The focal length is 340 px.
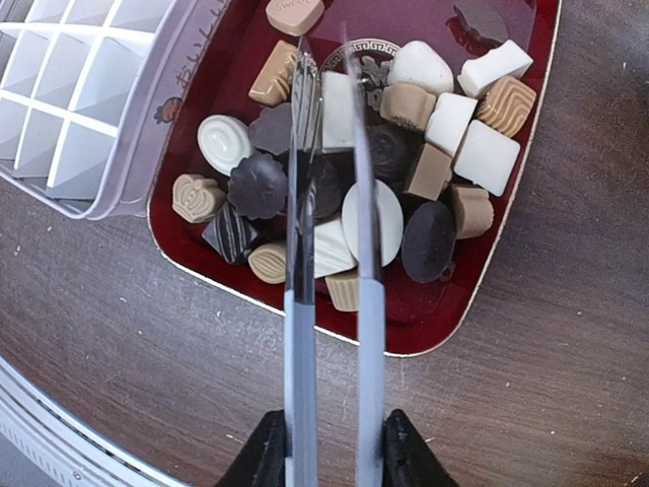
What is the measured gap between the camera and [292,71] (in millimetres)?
149

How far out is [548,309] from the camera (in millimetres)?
165

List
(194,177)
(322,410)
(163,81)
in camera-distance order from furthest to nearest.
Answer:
(322,410)
(194,177)
(163,81)

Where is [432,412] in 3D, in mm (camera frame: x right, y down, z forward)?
(60, 100, 178)

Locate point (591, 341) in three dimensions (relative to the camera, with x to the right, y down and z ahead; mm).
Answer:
(162, 62, 164)

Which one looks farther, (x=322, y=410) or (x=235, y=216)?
(x=322, y=410)

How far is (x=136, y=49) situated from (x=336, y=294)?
0.524ft

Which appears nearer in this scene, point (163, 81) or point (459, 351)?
point (163, 81)

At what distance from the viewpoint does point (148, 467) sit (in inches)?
8.13

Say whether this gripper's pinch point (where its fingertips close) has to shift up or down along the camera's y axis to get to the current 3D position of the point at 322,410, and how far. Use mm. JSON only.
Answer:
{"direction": "down", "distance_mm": 44}

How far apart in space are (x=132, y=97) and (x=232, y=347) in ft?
0.461

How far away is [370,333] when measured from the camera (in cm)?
8.6

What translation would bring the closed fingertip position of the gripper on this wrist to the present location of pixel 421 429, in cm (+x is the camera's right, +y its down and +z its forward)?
(5.3, 5.8, 8.8)

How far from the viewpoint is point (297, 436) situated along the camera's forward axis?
0.247 feet

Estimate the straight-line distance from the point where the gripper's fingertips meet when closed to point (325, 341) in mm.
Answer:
88

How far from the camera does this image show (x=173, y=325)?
189 mm

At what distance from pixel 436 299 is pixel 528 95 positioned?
4.32 inches

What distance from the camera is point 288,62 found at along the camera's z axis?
0.146 m

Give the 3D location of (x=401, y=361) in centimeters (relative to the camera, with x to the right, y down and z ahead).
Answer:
(3.9, 6.6, 17.7)

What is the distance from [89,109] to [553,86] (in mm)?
249

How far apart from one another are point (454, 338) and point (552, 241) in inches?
2.99

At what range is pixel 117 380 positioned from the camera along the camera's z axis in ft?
0.654

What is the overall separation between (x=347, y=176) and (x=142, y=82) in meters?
0.101

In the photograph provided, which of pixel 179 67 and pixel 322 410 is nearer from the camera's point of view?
pixel 179 67

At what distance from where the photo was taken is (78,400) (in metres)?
0.208

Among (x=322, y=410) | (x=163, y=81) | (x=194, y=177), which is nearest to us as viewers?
(x=163, y=81)

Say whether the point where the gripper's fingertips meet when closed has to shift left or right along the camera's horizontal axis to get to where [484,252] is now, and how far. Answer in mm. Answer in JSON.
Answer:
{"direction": "right", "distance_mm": 70}
